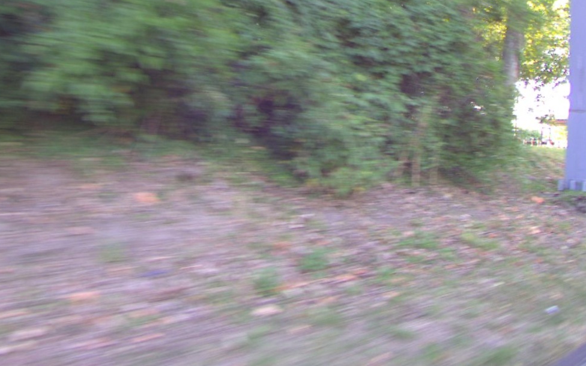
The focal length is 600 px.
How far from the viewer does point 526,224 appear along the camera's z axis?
29.0ft

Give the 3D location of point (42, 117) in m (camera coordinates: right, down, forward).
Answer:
(-2.68, -0.67, 6.14)

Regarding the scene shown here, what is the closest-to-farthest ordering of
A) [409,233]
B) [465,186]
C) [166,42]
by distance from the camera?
[166,42], [409,233], [465,186]

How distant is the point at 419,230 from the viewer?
7212 mm

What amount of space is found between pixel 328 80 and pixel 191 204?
2.96 metres

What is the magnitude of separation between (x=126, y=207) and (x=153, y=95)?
197 cm

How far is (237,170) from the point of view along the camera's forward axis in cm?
700

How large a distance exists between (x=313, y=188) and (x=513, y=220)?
3.24m

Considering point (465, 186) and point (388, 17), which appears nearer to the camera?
point (388, 17)

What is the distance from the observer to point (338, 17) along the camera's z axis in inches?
376

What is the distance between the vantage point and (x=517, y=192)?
35.9 ft

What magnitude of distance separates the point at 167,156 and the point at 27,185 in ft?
5.31

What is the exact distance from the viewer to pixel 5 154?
5286 mm

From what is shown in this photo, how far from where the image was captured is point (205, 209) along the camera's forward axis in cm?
573

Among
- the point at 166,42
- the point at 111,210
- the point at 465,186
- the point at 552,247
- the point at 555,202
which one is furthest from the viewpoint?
the point at 555,202

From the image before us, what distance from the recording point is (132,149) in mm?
6198

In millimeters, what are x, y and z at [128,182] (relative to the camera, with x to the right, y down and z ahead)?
(-1586, 1, 5620)

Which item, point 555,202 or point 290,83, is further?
point 555,202

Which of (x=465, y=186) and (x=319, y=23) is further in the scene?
(x=465, y=186)

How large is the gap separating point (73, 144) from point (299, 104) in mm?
2999

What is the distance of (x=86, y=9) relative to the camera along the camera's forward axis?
213 inches

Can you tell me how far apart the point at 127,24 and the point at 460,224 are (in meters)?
5.19

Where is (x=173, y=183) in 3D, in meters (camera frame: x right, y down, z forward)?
(-1.22, 0.01, 5.95)
